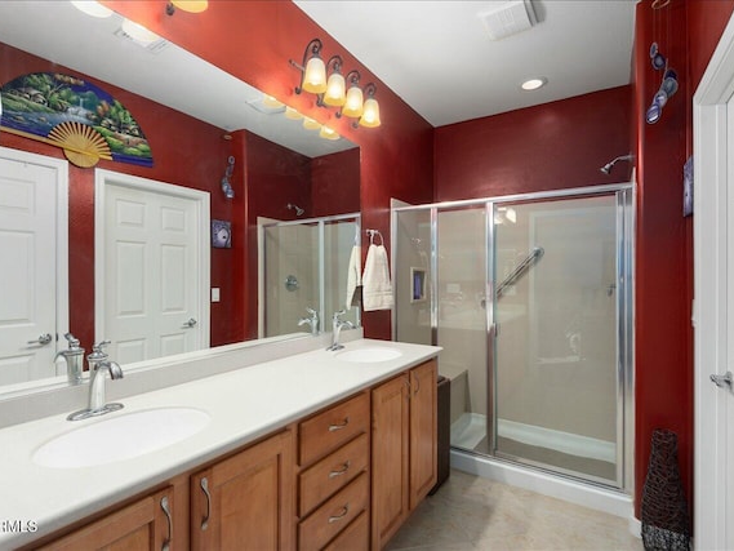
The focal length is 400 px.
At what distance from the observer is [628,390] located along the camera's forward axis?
2.21 metres

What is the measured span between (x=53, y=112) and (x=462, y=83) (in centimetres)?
236

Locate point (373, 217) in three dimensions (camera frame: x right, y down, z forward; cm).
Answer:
(4, -38, 261)

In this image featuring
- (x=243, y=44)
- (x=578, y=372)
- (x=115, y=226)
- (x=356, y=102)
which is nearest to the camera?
(x=115, y=226)

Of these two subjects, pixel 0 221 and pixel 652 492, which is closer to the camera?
pixel 0 221

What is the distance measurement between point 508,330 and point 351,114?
183 centimetres

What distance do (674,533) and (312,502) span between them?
62.8 inches

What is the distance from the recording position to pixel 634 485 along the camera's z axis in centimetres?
202

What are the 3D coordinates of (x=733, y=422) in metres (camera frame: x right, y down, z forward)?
(1.32, 0.53, 1.46)

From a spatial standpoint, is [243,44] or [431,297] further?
[431,297]

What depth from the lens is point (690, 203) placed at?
1675 mm

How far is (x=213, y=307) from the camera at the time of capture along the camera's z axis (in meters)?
1.61

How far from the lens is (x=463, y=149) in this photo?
3.34 m

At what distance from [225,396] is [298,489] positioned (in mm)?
377

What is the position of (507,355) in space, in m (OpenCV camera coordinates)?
(1.01, 0.57, 2.88)

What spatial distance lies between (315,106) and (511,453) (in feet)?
8.06

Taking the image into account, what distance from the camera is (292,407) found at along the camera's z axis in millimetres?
1207

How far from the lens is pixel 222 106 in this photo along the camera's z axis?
168 cm

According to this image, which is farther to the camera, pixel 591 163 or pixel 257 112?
pixel 591 163

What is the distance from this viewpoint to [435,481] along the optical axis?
6.96ft

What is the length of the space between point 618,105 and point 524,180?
0.75 meters

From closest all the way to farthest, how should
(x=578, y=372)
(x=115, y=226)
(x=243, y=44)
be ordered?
(x=115, y=226)
(x=243, y=44)
(x=578, y=372)

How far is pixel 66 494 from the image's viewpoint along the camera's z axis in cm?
74
